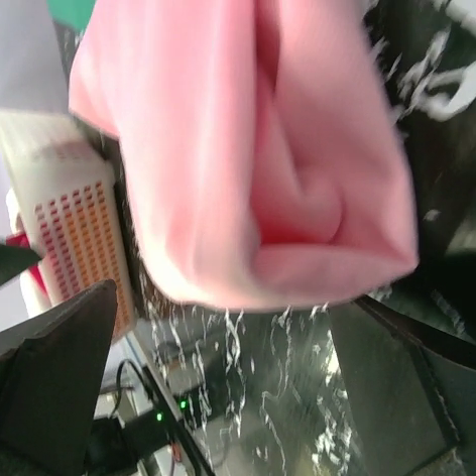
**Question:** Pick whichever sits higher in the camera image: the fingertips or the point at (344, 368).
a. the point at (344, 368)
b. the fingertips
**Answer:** b. the fingertips

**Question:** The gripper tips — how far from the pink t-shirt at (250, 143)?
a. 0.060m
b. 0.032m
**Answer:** a. 0.060m

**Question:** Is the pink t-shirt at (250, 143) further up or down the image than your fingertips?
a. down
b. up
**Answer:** b. up

